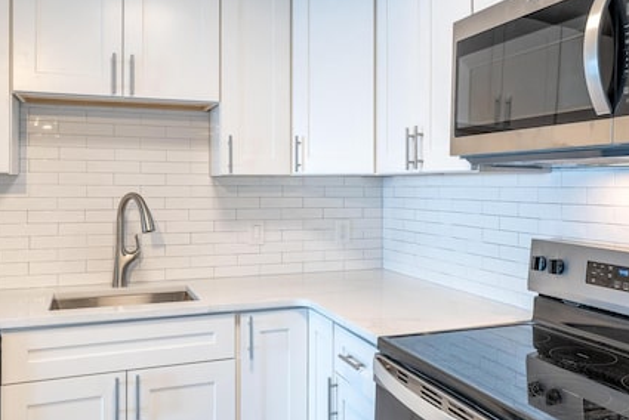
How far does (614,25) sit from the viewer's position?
4.04ft

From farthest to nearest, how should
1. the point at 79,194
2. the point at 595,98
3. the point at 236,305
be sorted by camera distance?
1. the point at 79,194
2. the point at 236,305
3. the point at 595,98

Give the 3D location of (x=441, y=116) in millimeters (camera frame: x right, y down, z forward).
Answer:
(410, -302, 2053)

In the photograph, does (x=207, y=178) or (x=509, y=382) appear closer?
(x=509, y=382)

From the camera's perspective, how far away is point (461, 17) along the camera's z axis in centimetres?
194

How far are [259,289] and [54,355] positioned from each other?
0.78m

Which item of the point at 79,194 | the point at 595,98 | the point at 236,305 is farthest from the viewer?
the point at 79,194

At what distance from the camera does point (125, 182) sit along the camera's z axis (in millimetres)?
2788

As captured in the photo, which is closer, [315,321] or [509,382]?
[509,382]

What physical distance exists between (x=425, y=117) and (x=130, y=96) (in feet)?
3.68

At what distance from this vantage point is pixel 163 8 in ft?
8.32

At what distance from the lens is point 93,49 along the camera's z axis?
2455 mm

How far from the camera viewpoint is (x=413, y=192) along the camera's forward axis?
2.88m

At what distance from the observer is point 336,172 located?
8.61 ft

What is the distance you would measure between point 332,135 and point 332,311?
80 cm

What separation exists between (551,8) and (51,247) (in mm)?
2121

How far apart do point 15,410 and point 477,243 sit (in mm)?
1636

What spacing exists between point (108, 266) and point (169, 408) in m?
0.77

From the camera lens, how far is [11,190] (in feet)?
8.66

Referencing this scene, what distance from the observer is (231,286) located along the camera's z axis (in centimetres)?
270

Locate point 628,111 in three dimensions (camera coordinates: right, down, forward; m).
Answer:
(0.61, -0.19, 1.20)

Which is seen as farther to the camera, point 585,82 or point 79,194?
point 79,194

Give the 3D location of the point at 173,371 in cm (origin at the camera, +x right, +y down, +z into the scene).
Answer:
(-48, 55, 226)
